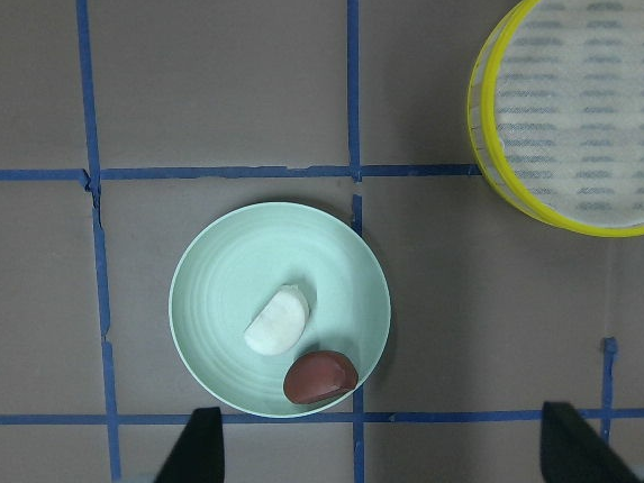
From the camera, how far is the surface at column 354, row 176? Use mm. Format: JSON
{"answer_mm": 479}
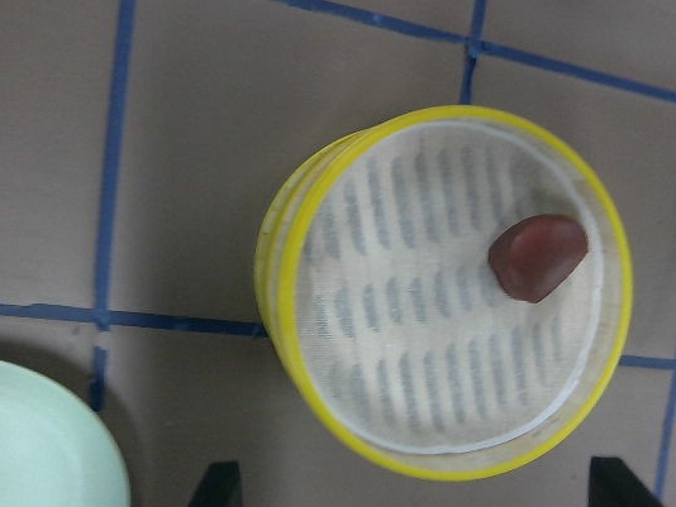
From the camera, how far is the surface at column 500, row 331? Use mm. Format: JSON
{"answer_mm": 386}
